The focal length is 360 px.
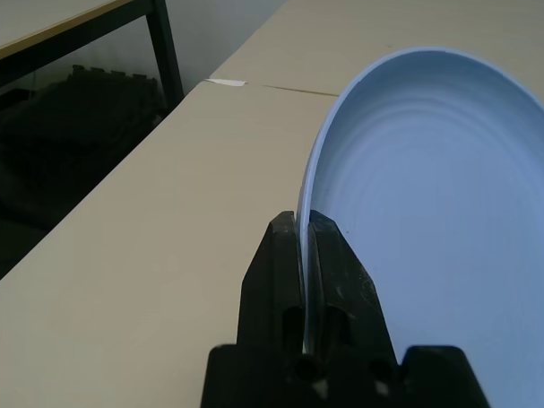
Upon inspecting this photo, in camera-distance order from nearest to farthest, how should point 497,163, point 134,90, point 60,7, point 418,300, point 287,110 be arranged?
1. point 418,300
2. point 497,163
3. point 287,110
4. point 60,7
5. point 134,90

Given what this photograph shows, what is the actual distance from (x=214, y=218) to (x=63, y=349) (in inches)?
5.57

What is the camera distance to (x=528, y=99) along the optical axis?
0.535 ft

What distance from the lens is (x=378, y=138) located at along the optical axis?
6.25 inches

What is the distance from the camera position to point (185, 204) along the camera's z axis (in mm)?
318

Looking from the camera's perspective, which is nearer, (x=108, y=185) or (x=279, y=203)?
(x=279, y=203)

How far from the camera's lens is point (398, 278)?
14.9cm

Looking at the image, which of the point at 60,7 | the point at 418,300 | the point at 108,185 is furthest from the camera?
the point at 60,7

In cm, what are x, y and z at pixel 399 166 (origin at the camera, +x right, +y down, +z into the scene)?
(5.8, -1.7, 16.1)

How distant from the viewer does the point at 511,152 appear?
6.83 inches

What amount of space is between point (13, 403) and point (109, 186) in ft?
0.638

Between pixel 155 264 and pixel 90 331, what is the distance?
62mm

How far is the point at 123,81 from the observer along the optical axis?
5.640ft

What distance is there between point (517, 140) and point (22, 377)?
0.308 meters

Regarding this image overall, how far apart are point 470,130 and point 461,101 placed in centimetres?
1.5

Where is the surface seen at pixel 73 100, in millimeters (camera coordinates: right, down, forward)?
(-909, -471, 1593)

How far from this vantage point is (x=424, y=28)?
632 millimetres

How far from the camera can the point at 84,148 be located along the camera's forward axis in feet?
4.255

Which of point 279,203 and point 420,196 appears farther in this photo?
point 279,203

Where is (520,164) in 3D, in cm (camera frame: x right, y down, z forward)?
(12.4, -2.0, 17.4)

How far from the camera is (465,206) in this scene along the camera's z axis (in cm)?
16.6

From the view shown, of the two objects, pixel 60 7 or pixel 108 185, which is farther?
pixel 60 7

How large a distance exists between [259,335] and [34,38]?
36.29 inches
